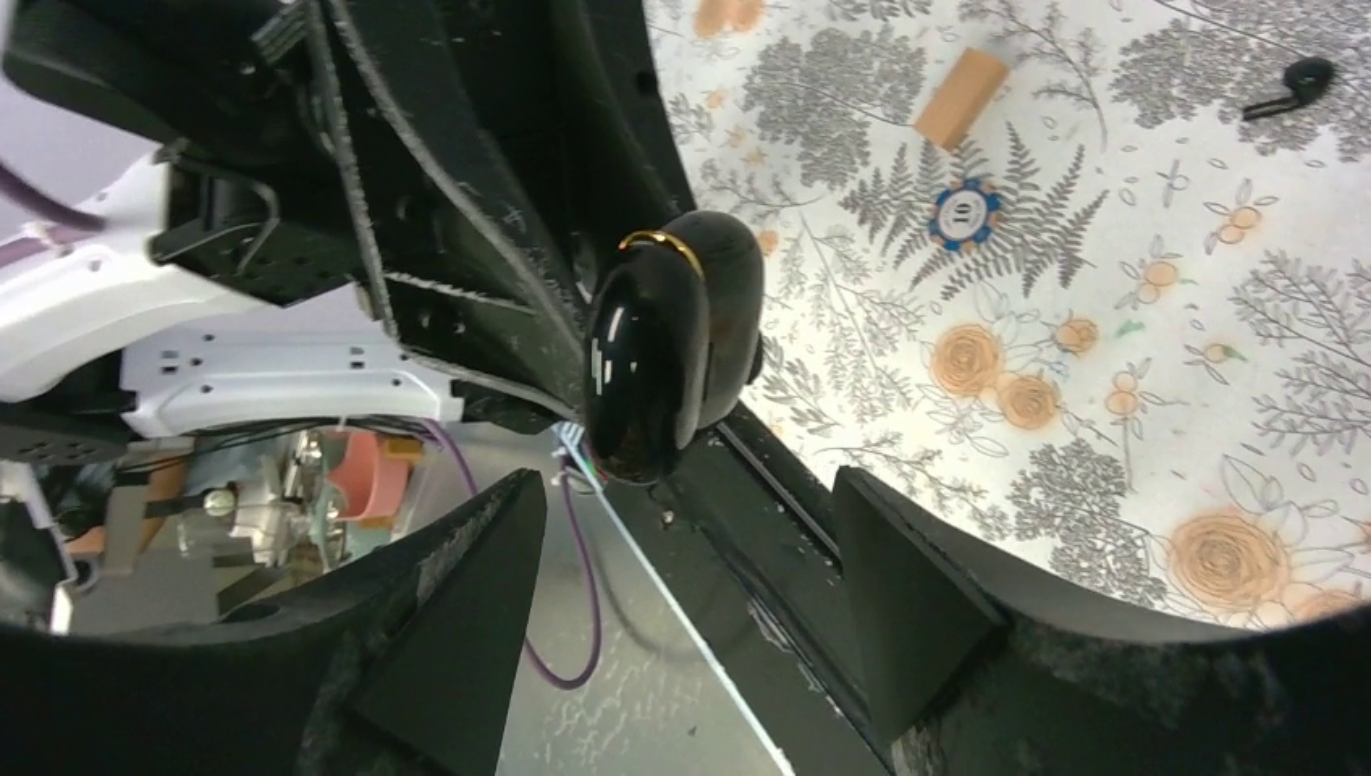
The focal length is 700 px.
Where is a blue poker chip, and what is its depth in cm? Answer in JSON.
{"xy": [969, 201], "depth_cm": 38.4}
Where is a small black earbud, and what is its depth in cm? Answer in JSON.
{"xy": [1311, 73], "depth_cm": 27.8}
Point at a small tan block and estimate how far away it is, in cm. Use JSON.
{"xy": [964, 96], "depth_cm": 38.2}
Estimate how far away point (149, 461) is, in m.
0.724
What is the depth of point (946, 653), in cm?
8.4
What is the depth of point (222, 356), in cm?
42.6
